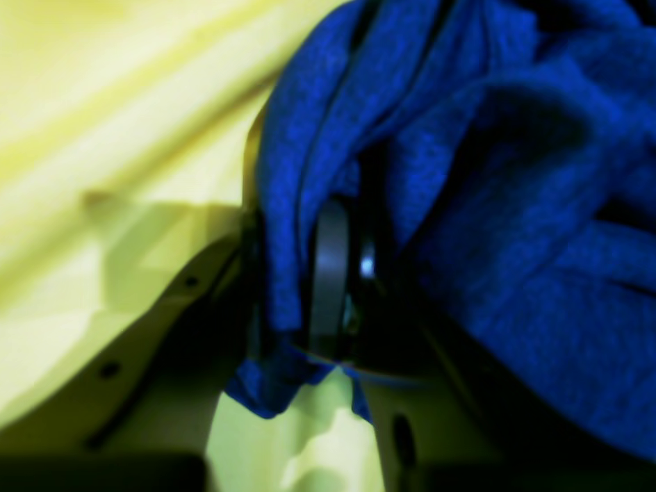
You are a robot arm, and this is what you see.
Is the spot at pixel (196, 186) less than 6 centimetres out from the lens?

no

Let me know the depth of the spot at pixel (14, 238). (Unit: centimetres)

approximately 9.8 centimetres

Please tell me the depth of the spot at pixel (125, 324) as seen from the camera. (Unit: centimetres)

approximately 11.5 centimetres

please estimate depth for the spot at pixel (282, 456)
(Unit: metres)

approximately 0.152 metres

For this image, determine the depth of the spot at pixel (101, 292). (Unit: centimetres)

approximately 11.0 centimetres

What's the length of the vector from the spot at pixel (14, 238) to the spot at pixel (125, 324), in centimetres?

approximately 3.9 centimetres

